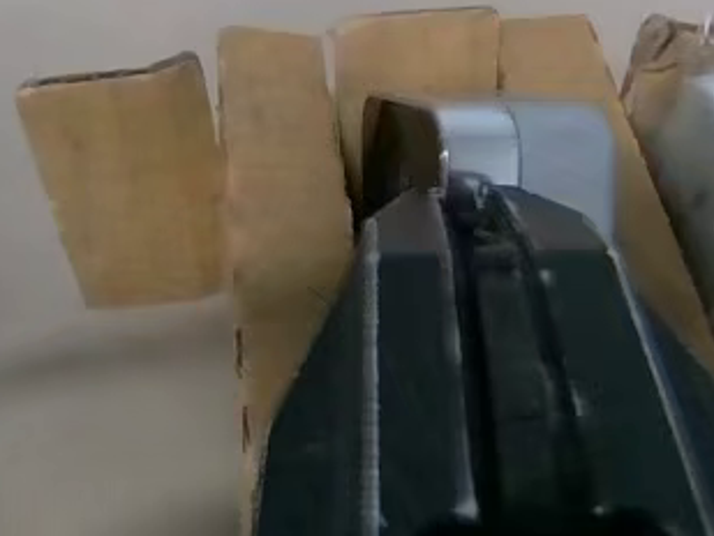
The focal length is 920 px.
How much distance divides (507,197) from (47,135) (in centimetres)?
5.6

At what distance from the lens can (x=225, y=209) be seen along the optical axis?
11.6 centimetres

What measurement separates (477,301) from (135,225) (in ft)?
0.21

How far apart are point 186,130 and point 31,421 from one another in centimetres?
5.0

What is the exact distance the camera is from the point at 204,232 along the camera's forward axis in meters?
0.12

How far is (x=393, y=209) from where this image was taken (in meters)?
0.09

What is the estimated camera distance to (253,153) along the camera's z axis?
11.2 cm

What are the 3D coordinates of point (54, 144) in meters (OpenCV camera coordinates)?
(-0.037, -0.015, 0.111)

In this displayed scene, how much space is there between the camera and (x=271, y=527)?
59 mm

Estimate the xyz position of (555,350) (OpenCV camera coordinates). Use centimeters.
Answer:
(1.4, 0.6, 6.5)

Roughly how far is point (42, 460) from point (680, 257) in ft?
0.30

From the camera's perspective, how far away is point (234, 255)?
106mm

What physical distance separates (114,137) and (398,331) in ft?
0.20

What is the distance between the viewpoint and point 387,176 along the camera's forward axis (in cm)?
11.0

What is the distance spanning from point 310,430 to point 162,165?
0.203 ft

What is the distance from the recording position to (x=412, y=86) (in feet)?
0.39

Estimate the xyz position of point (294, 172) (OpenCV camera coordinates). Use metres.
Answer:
(-0.008, -0.012, 0.112)

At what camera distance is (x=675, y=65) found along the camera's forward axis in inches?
4.77
